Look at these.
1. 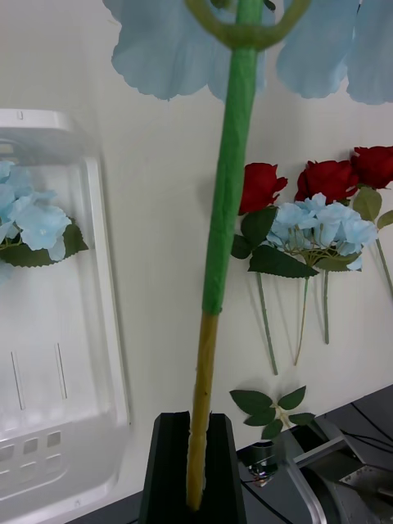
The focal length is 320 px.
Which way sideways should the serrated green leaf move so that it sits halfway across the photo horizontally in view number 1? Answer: Left.
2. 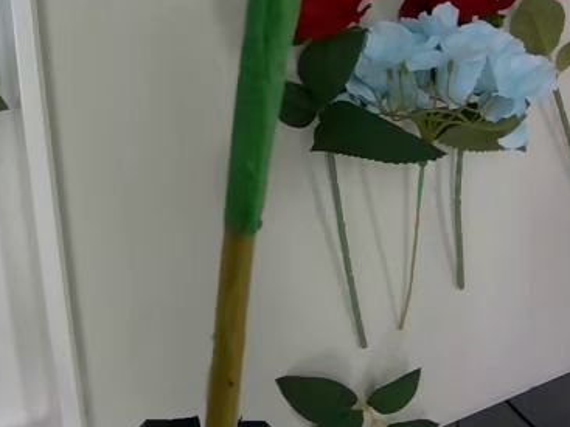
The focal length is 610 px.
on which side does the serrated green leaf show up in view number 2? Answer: Right.
